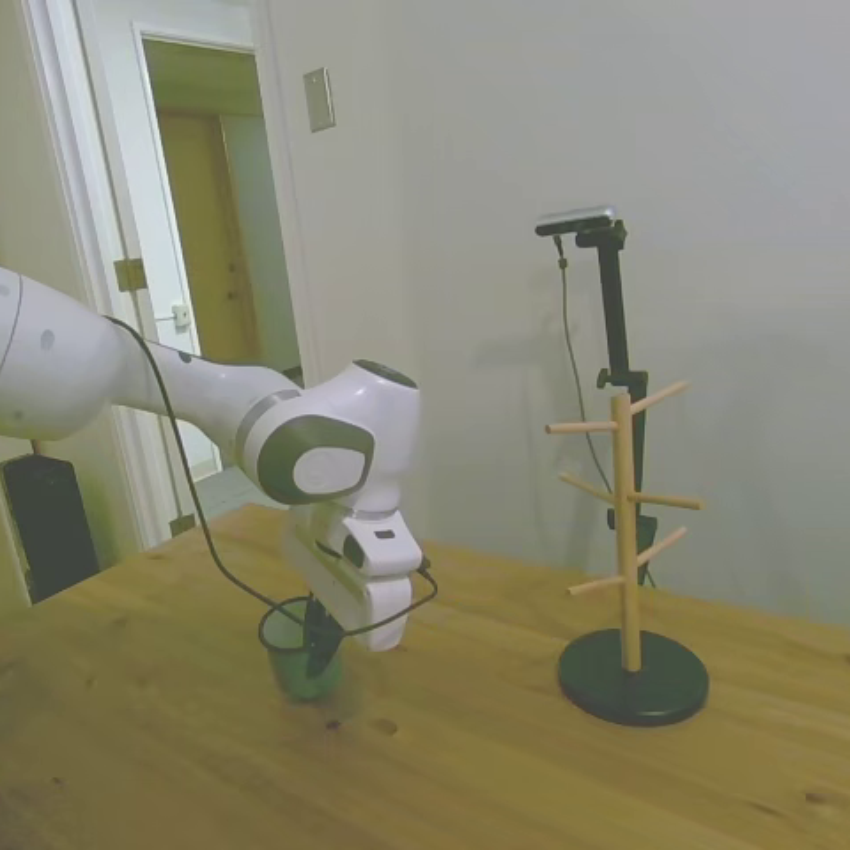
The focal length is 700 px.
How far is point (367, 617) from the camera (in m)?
0.655
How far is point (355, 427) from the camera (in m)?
0.612
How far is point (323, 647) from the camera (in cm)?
73.6
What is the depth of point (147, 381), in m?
0.608
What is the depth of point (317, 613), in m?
0.743
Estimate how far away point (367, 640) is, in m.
0.654
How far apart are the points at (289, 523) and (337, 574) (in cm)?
10.5
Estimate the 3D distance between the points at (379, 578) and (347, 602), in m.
0.057
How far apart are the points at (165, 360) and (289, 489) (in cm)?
15.9
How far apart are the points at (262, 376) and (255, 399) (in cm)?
4.3
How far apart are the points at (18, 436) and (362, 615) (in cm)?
34.9
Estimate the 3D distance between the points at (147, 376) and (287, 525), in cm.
25.9
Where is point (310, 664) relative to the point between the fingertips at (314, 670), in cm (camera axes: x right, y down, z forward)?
-0.3, -1.1, -1.4
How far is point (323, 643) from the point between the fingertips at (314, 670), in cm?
5.4
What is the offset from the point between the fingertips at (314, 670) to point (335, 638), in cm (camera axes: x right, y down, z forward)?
2.4, -4.4, -2.9
